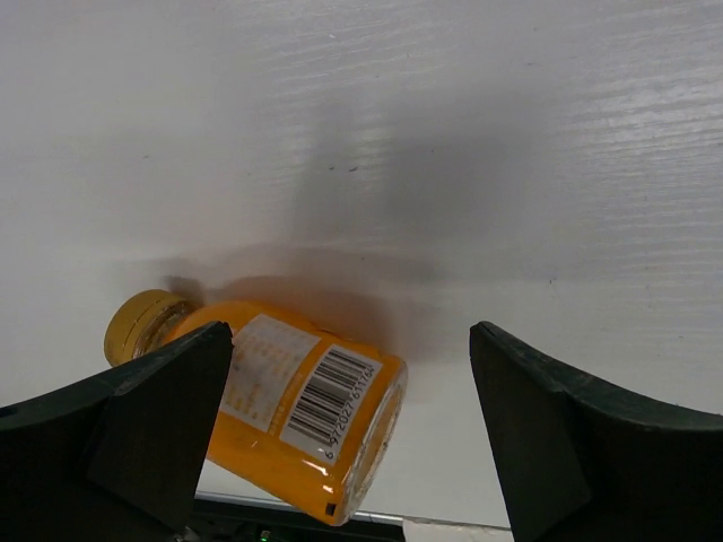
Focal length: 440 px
**What's the depth to the bottle seen at (301, 401) (cm)? A rough figure will do. Leave out the unit.**
13

**What's the range from the camera to pixel (634, 227) (cm)? A rough figure will do. Leave out the unit.**
14

**What's the length of the vector from pixel (511, 409) to the bottle seen at (301, 401) (cm)? A rough figure will do. Leave out the unit.**
6

